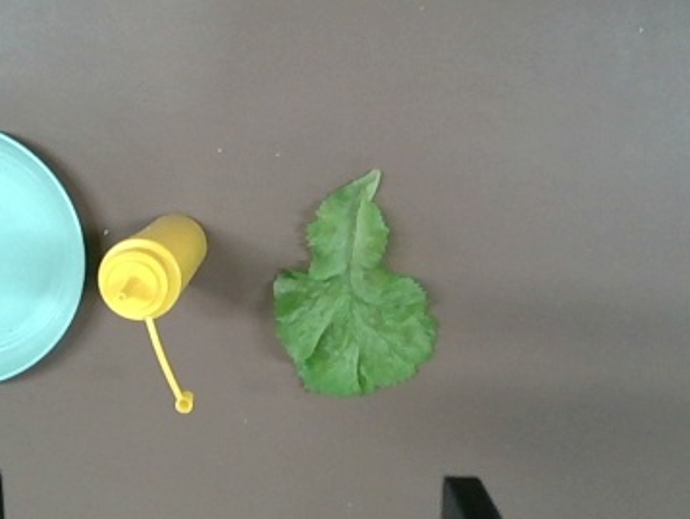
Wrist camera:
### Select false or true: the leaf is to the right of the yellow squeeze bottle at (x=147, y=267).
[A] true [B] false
[A] true

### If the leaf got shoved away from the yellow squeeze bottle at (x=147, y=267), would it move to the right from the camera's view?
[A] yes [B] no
[A] yes

